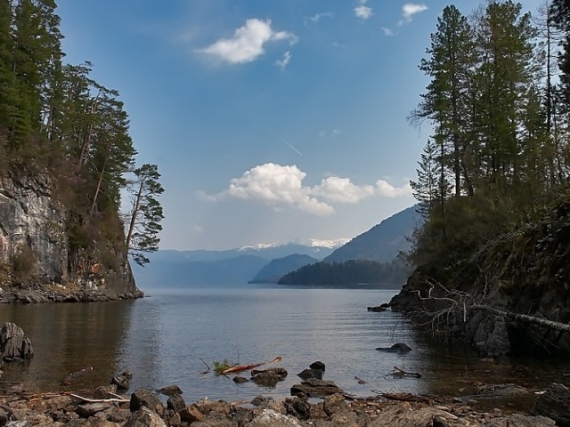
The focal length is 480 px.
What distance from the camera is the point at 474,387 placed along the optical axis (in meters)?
13.7

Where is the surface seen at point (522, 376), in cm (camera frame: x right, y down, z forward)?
(720, 496, 1466)

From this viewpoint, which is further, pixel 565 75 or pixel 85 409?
pixel 565 75

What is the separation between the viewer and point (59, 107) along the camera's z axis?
57.1 meters

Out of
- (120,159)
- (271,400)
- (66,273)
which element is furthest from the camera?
(120,159)

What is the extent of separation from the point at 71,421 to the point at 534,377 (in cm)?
1263

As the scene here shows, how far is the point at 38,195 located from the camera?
2066 inches

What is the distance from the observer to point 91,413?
1047 cm

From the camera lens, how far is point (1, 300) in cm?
4342

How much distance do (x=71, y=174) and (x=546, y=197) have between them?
53558mm

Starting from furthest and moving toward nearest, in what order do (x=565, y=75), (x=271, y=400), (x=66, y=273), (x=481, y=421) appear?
(x=66, y=273), (x=565, y=75), (x=271, y=400), (x=481, y=421)

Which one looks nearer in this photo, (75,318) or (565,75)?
(565,75)

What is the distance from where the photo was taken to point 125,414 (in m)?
10.2

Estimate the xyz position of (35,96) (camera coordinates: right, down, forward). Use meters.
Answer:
(-27.22, -12.76, 52.35)

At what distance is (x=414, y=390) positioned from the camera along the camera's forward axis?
541 inches

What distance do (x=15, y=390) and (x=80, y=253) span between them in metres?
49.6

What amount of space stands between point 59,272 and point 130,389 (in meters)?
45.6

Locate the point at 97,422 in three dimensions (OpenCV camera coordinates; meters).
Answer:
(-3.39, 3.80, 8.70)

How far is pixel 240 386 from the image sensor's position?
14953 mm

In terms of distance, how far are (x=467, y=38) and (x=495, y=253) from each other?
64.6ft

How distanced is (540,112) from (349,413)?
28976 millimetres

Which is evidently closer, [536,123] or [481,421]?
[481,421]

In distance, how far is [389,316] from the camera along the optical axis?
42.9m
